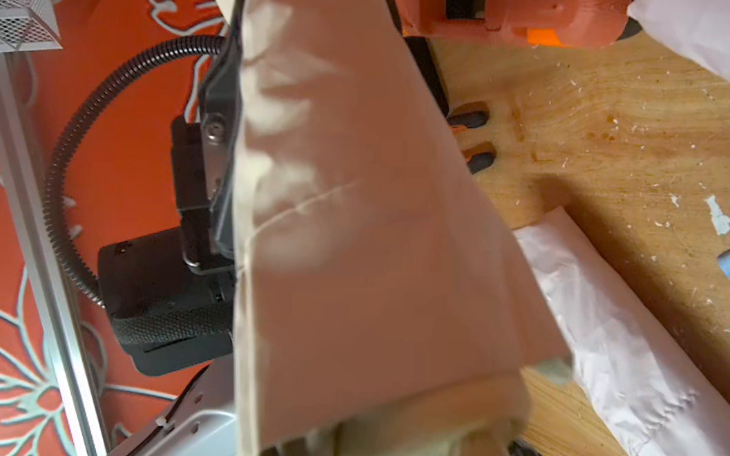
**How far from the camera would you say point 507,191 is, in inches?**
Roughly 15.4 inches from the viewpoint.

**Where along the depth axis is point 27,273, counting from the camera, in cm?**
Roughly 59.1 centimetres.

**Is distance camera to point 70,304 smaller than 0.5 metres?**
Nope.

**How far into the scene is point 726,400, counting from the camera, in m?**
Point 726,400 sits about 0.239 metres away.

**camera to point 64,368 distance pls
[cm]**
Looks like 59.2 centimetres.

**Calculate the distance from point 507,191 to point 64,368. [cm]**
They're about 54.7 centimetres apart.

